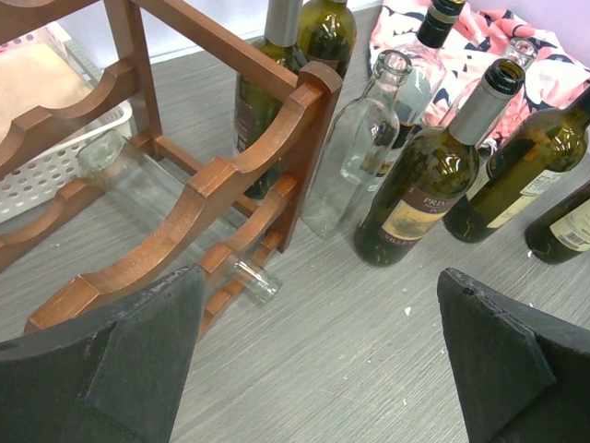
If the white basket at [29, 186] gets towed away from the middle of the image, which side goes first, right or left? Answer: Left.
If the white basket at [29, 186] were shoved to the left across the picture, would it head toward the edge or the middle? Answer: The edge.
